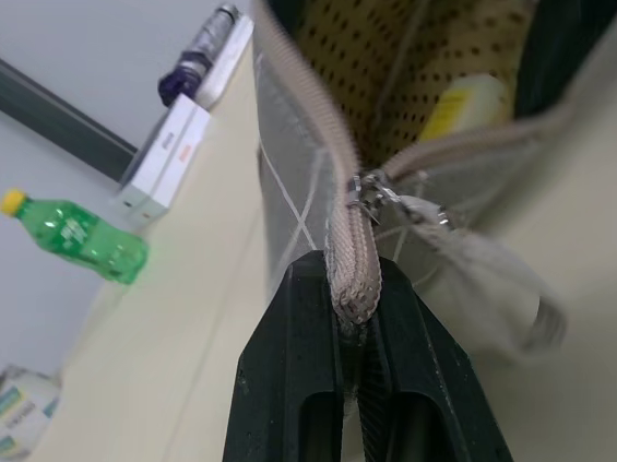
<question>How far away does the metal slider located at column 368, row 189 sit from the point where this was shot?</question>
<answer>3.1 in</answer>
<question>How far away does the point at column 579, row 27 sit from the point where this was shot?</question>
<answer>4.3 in</answer>
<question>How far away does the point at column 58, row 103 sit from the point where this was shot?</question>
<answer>32.5 in</answer>
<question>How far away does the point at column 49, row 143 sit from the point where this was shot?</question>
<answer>33.8 in</answer>
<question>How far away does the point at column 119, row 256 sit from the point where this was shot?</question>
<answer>18.7 in</answer>
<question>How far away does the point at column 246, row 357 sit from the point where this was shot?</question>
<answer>2.6 in</answer>
